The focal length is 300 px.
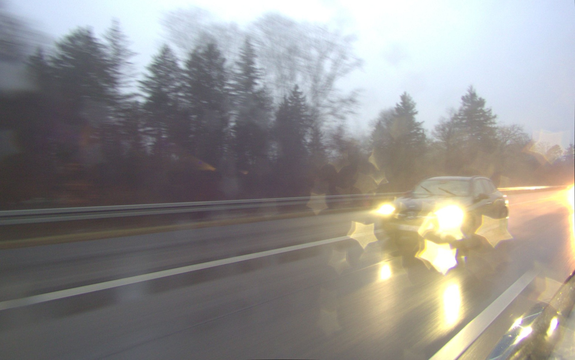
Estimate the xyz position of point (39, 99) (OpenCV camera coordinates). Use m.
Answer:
(-14.56, -4.42, 17.72)

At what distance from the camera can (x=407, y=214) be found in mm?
7042

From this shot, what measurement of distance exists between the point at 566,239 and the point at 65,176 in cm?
3452

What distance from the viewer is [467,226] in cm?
636

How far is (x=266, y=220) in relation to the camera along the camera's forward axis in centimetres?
1077

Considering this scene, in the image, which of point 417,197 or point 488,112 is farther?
point 488,112

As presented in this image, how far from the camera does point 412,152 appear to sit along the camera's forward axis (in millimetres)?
31180

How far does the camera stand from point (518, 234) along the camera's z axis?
26.7ft

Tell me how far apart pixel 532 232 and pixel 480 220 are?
10.0 feet

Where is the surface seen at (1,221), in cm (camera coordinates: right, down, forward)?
(-625, 95, 658)

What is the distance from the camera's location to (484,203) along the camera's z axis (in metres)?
7.04

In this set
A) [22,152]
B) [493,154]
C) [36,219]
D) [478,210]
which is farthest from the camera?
[493,154]

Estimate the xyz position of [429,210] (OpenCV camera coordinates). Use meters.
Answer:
(3.21, 0.72, 6.52)

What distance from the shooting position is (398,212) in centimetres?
710

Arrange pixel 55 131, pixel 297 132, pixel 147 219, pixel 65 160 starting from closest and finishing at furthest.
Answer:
pixel 147 219
pixel 55 131
pixel 65 160
pixel 297 132

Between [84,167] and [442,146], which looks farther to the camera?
[442,146]

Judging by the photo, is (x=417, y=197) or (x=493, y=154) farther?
(x=493, y=154)

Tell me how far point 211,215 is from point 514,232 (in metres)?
11.5

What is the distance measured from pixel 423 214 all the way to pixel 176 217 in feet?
34.8

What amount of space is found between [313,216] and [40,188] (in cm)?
1733

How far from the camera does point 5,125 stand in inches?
690

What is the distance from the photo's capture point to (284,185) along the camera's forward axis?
713 inches

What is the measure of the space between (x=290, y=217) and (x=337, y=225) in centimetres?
239
